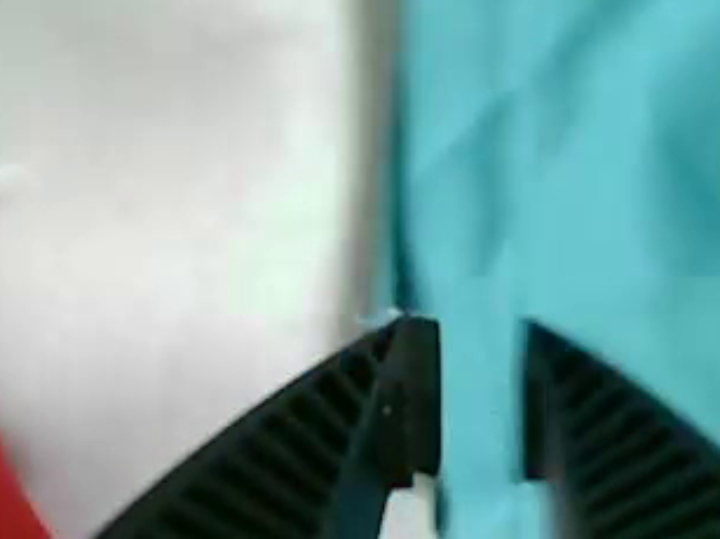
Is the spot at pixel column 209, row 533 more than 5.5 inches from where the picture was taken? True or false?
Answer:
False
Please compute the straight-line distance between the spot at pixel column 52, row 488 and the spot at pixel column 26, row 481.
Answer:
0.2 inches
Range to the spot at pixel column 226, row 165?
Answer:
7.4 inches
